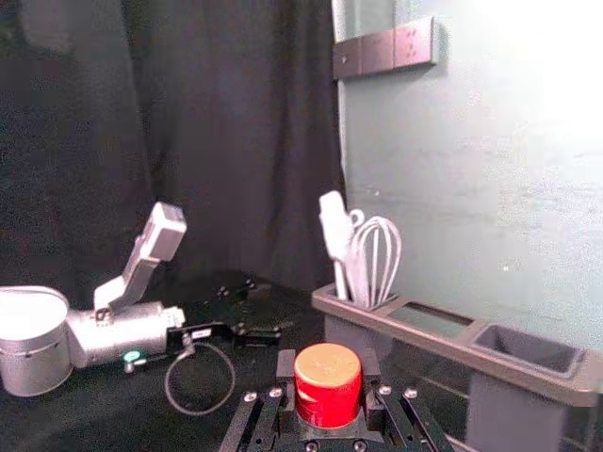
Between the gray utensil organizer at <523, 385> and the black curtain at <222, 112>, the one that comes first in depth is the gray utensil organizer.
